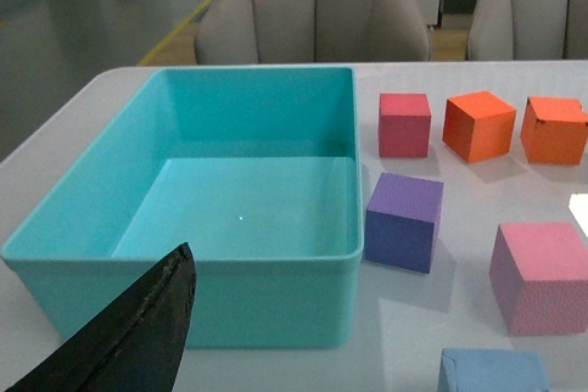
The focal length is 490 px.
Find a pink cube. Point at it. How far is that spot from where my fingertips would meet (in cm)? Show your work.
Where the fingertips would meet: at (378, 239), depth ≈ 10.2 cm
Pink cube: at (539, 264), depth ≈ 34.2 cm
Ahead = object depth - fingertip depth = 34.2 - 10.2 = 24.0 cm
Right of the fingertips ≈ 13.6 cm
Down from the fingertips ≈ 6.9 cm
Distance = √(ahead² + right² + down²) = √(24.0² + 13.6² + 6.9²) = 28.4 cm
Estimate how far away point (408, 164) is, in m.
0.57
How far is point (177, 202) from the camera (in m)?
0.51
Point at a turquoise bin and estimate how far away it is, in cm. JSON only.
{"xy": [231, 161], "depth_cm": 58.0}
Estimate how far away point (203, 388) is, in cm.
33.3
